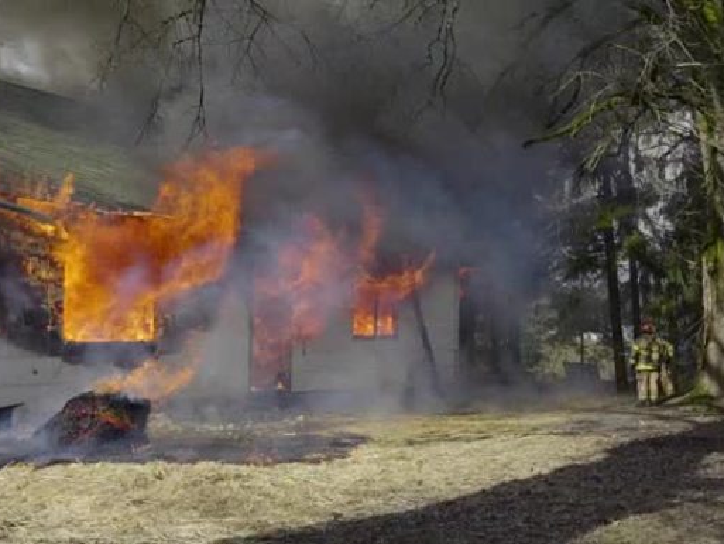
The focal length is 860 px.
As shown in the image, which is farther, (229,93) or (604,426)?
(229,93)

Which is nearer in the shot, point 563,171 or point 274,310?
point 274,310

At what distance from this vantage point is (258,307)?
14205 mm

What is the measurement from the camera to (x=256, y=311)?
46.5 feet

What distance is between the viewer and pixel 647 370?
42.9 feet

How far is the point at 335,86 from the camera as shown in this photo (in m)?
16.4

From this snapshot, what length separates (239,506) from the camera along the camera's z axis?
5894mm

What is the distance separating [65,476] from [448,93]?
12670mm

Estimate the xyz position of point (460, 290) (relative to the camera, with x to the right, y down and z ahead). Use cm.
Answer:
(218, 40, 1886)

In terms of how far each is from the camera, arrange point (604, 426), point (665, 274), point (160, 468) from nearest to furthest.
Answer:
point (160, 468) < point (604, 426) < point (665, 274)

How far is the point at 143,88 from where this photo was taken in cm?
1545

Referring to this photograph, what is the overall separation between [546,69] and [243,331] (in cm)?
769

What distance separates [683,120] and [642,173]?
21.3 feet

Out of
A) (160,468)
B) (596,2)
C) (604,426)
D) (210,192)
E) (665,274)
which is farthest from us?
(665,274)

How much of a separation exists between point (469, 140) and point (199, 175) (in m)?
6.77

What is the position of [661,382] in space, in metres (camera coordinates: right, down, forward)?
(4.81, 1.77, 13.58)

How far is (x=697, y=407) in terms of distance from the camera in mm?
11713

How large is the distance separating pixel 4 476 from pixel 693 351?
15.7 meters

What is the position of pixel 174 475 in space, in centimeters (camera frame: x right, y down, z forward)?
(-146, 159, 676)

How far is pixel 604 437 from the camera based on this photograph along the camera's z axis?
9.07 m

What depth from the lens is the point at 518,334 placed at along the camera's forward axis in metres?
23.6

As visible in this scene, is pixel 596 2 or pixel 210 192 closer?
pixel 210 192

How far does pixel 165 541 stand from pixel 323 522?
39.1 inches
